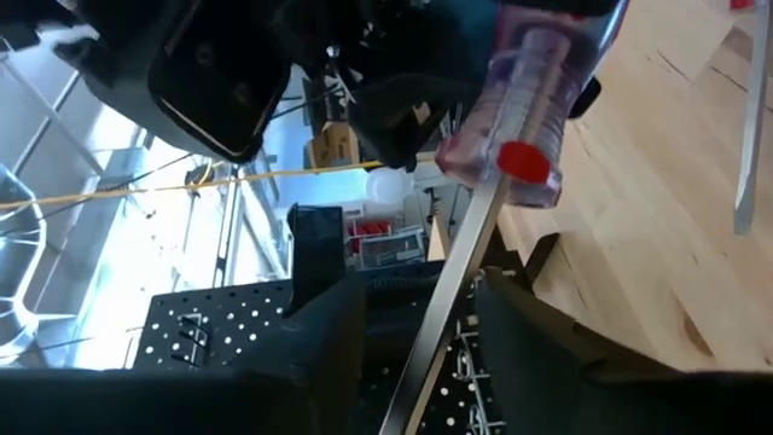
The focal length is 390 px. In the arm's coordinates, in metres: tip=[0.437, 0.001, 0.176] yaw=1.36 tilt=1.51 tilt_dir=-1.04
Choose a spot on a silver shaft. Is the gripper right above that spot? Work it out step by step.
Silver shaft: at (744, 218)
Where the gripper would land: right of the image
Offset right in the image ≈ -0.047 m
Offset up in the image ≈ -0.069 m
Image right, in the arm's axes = (cos(yaw), sin(yaw)) = (cos(1.36), sin(1.36)) = (0.209, 0.978)
Image up, in the arm's axes = (-sin(yaw), cos(yaw)) = (-0.978, 0.209)
Move = offset right × image right + offset up × image up = -0.047 × (0.209, 0.978) + (-0.069) × (-0.978, 0.209) = (0.058, -0.060) m
Target = tip + move = (0.437, 0.001) + (0.058, -0.060) = (0.495, -0.059) m
Length of the move = √(0.058² + (-0.060)²) = 0.083 m
Lined up (within 0.02 m)? 0.083 ≥ 0.02, so no
